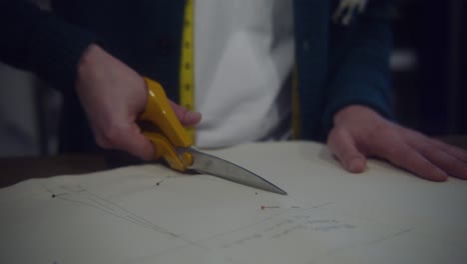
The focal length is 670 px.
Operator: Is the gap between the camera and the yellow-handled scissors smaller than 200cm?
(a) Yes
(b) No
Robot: a
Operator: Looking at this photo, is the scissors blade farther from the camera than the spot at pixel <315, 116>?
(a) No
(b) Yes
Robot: a
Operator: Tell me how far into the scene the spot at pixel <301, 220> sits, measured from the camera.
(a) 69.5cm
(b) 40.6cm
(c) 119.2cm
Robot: a
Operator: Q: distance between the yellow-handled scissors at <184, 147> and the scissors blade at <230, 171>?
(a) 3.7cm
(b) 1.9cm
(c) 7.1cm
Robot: c
